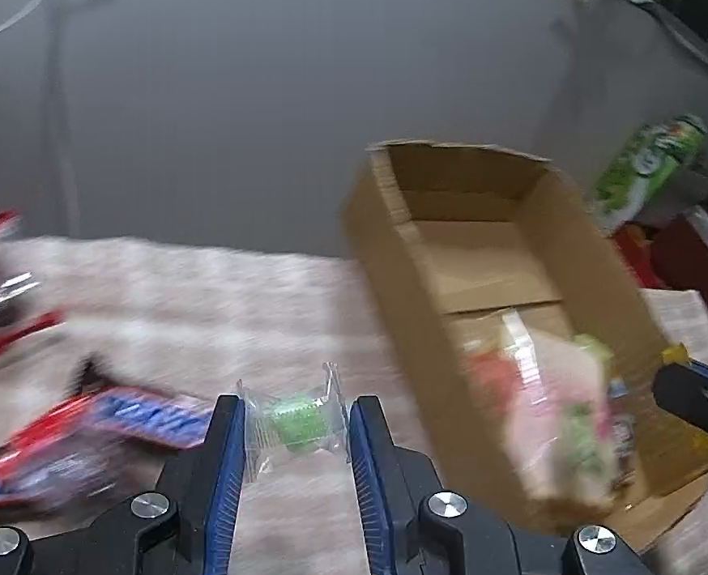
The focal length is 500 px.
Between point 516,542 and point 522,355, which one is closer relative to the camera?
point 516,542

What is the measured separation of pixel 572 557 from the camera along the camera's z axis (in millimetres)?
66

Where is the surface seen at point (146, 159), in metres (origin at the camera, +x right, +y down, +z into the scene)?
(-0.299, -0.187, 0.665)

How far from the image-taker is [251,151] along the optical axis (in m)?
0.70

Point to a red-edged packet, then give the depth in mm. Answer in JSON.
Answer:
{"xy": [0, 287], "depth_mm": 181}

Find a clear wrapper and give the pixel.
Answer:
(296, 428)

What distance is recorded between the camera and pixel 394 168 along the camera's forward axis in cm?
30.2

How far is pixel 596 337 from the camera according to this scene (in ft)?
1.07

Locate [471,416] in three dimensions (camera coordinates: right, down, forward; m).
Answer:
(0.053, 0.057, 0.212)

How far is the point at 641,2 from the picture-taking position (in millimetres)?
588

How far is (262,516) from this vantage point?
0.20 m

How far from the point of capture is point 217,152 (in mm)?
685

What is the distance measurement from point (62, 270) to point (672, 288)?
94.6cm

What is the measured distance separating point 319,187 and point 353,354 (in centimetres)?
55.9

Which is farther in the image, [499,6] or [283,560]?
[499,6]

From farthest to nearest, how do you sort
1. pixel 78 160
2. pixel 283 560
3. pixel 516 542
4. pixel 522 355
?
pixel 78 160, pixel 522 355, pixel 283 560, pixel 516 542

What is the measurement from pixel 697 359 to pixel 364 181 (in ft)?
1.25

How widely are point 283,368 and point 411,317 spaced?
0.07m

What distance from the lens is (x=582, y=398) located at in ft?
0.82
